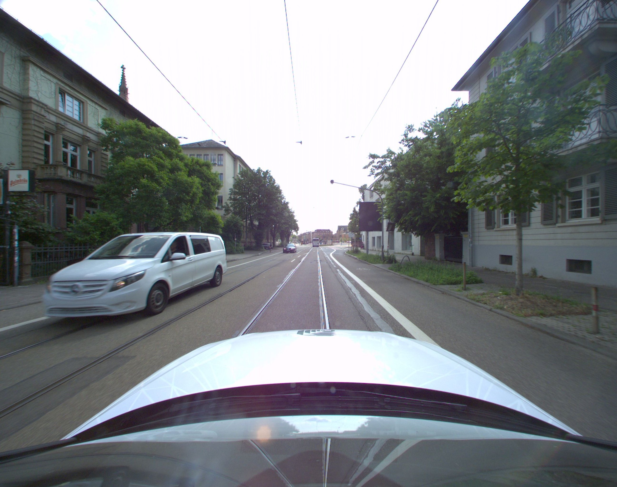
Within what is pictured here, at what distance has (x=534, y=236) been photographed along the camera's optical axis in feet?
31.9

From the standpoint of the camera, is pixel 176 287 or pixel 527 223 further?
pixel 527 223

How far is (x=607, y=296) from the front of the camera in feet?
20.1

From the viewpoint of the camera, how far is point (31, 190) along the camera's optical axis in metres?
8.34

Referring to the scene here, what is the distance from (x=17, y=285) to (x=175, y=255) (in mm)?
7593

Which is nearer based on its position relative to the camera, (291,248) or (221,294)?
(221,294)

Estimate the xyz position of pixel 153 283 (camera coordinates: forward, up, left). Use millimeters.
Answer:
(5121, -903, 3526)

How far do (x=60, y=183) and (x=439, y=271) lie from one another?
21138 mm

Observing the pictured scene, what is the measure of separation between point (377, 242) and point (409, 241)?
1306cm

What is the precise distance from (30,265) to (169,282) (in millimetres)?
8002

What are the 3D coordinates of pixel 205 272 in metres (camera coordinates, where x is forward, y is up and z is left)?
(7.25, -0.95, 3.38)

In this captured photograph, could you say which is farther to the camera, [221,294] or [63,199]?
[63,199]

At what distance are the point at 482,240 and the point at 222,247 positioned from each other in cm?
1341

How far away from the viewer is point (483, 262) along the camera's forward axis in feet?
41.4

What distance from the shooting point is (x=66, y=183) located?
540 inches

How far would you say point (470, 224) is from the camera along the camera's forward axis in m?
13.2

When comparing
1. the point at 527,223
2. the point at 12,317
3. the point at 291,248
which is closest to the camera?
the point at 12,317

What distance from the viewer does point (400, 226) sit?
19931mm

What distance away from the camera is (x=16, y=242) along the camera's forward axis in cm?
824

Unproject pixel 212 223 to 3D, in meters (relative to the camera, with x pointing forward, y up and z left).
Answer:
(19.02, 1.53, 8.25)

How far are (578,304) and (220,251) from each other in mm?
9906

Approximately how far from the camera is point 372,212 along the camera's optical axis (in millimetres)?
24574

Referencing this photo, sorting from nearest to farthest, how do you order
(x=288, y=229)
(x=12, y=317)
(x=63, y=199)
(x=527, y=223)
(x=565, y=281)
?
(x=12, y=317) < (x=565, y=281) < (x=527, y=223) < (x=63, y=199) < (x=288, y=229)
